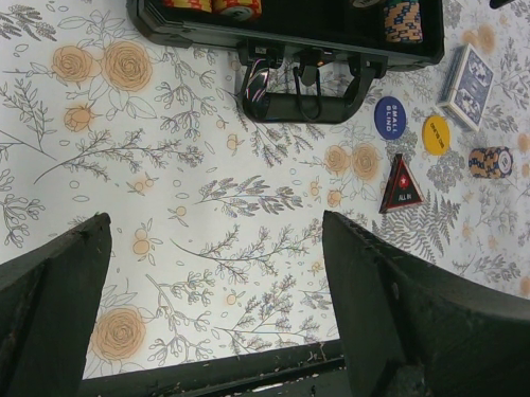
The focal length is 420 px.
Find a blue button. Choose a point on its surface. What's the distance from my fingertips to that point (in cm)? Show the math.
Where the fingertips would meet: at (214, 224), depth ≈ 14.9 cm
Blue button: at (389, 110), depth ≈ 45.3 cm
Ahead = object depth − fingertip depth = 45.3 − 14.9 = 30.4 cm
Right of the fingertips ≈ 18.7 cm
Down from the fingertips ≈ -8.4 cm
Distance = √(ahead² + right² + down²) = √(30.4² + 18.7² + (-8.4)²) = 36.7 cm
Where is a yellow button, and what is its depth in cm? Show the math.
Position in the image: (437, 130)
Opposite edges: (436, 115), (436, 155)
Span in pixels = 155 − 115 = 40 px
True span ≈ 4.7 cm
Depth = focal length × true span ÷ span in pixels = 420 × 4.7 ÷ 40 = 49.4 cm
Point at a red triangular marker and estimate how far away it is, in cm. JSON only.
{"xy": [401, 194], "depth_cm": 45.3}
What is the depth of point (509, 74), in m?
0.577
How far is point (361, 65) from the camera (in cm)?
37.8
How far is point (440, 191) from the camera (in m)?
0.494
